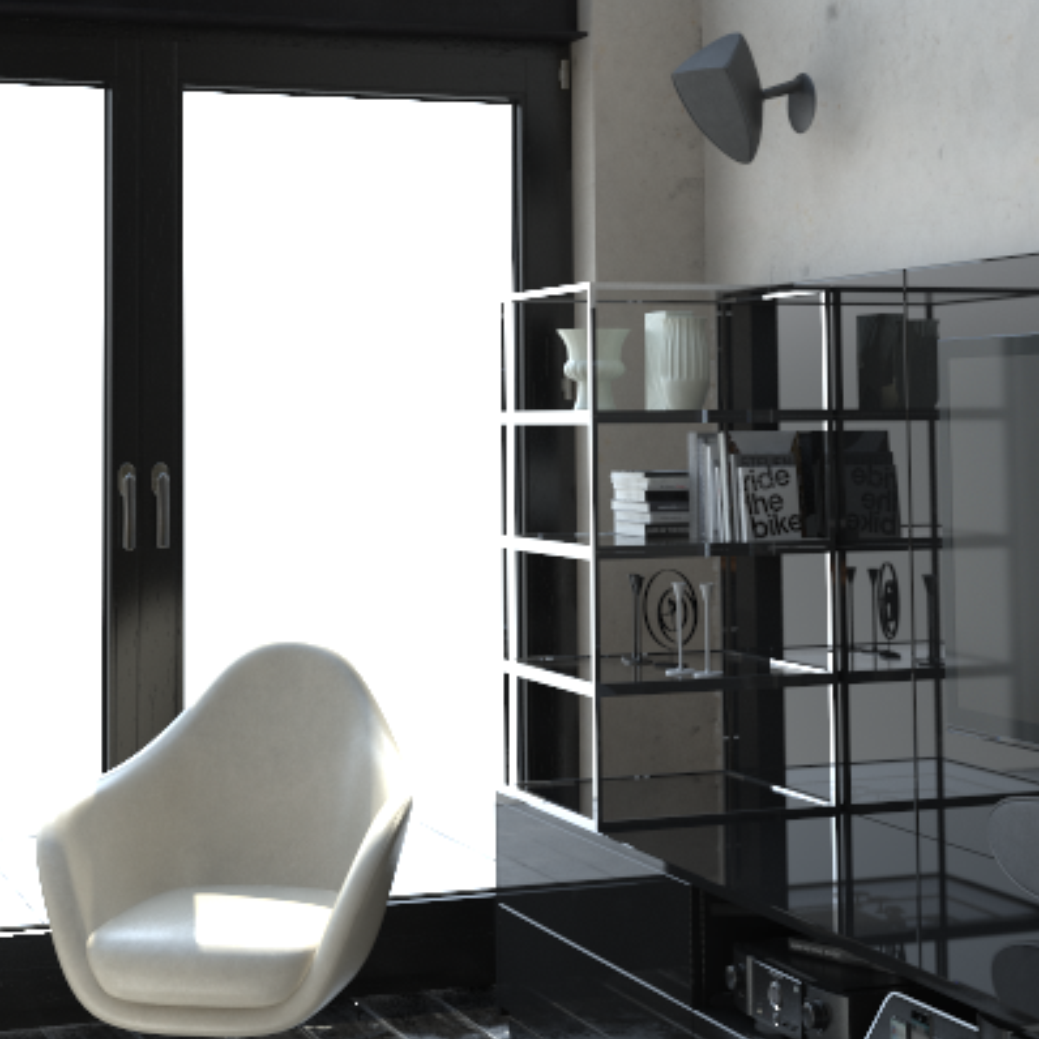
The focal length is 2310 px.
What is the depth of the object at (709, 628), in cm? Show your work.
Edge pixels: (711, 582), (714, 675)
Real size ≈ 20.3 cm
Size in pixels = sqrt((714 - 711)^2 + (675 - 582)^2) = 93 px
Depth = focal length * real size / size in pixels = 2310 * 20.3 / 93 = 504.2 cm
